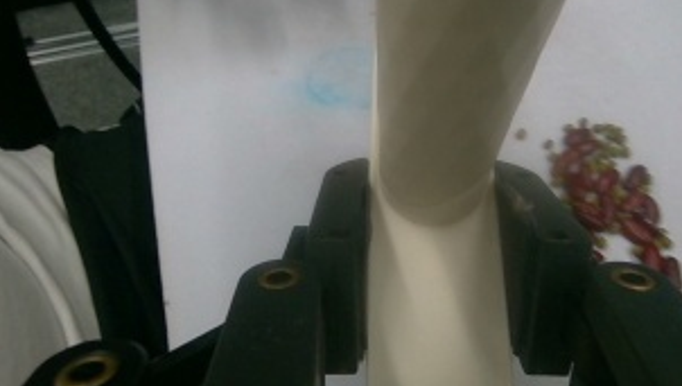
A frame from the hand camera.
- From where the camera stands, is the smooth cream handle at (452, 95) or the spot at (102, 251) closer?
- The smooth cream handle at (452, 95)
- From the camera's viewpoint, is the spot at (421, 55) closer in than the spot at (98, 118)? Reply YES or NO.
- YES
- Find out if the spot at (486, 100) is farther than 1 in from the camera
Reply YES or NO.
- YES
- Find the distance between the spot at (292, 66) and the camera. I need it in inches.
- 10 in
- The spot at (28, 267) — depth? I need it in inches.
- 10 in
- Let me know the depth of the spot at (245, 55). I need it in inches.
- 11 in
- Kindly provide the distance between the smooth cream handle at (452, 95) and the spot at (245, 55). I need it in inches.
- 9 in
